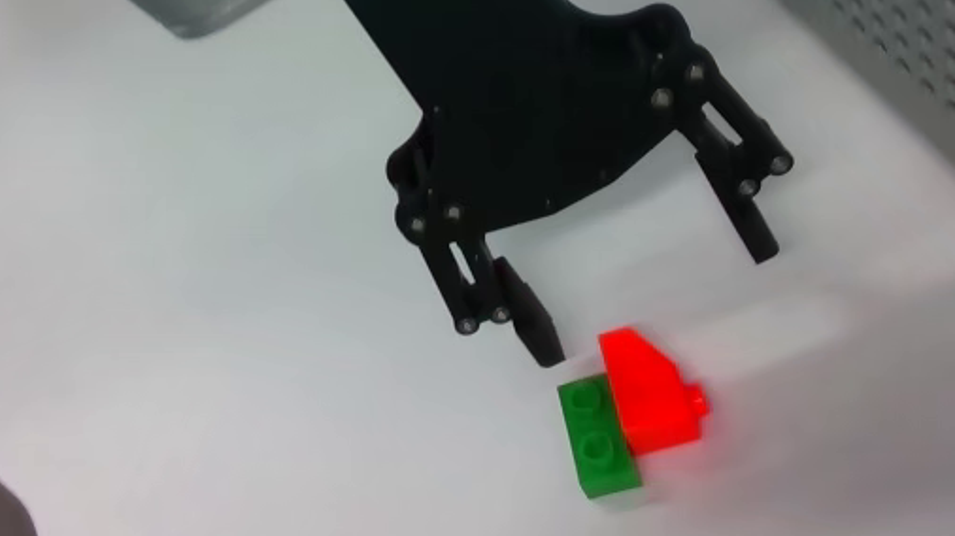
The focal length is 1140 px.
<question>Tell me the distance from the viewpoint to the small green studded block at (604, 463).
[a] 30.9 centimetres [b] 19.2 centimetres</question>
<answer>a</answer>
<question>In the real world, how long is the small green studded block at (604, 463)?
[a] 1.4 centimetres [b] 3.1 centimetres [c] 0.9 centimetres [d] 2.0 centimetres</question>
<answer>b</answer>
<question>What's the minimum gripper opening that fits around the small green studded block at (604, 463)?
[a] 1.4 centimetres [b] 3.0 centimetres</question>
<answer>a</answer>
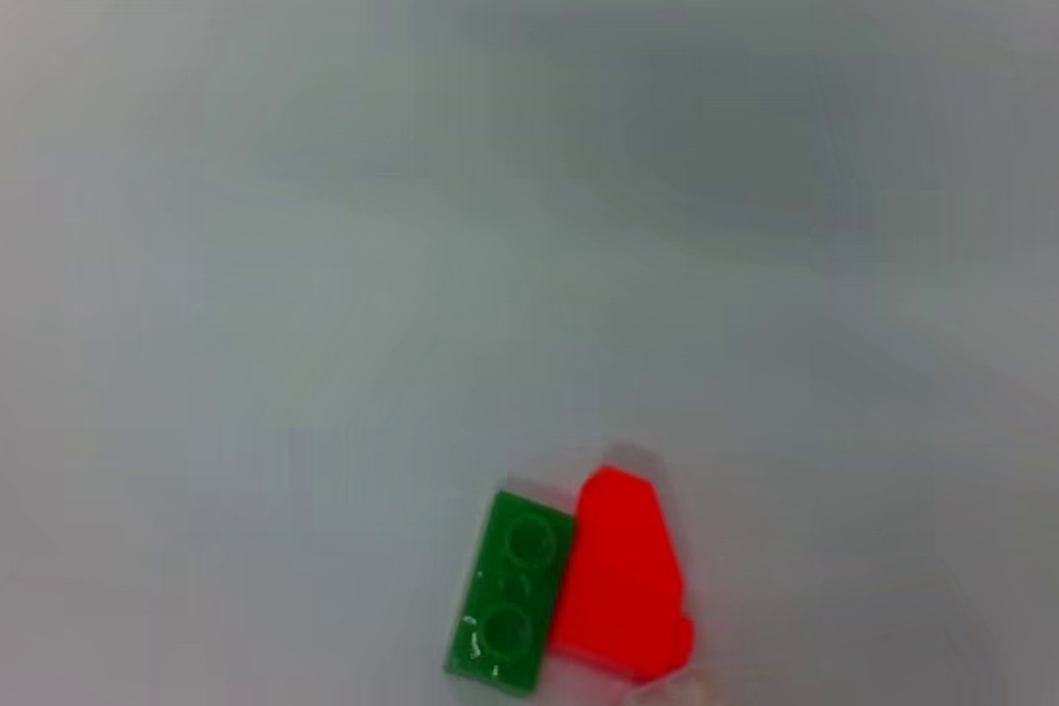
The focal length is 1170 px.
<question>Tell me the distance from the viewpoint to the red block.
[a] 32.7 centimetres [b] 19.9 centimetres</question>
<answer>b</answer>
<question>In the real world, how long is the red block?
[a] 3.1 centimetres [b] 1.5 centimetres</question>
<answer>a</answer>
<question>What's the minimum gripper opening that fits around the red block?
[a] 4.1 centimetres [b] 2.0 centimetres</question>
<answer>b</answer>
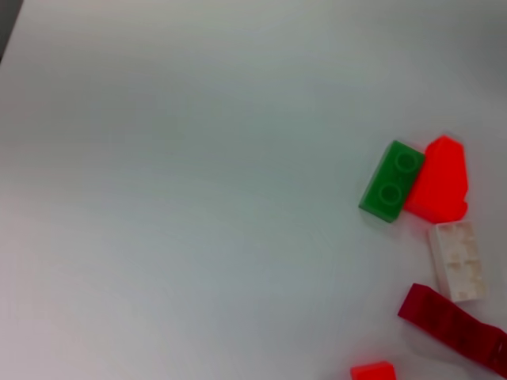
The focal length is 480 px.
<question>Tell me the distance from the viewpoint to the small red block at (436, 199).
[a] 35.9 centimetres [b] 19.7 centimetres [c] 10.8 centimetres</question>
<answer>b</answer>
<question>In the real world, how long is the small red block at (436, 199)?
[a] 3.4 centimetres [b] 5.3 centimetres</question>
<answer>a</answer>
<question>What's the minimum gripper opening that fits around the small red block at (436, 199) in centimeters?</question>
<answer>2.0 centimetres</answer>
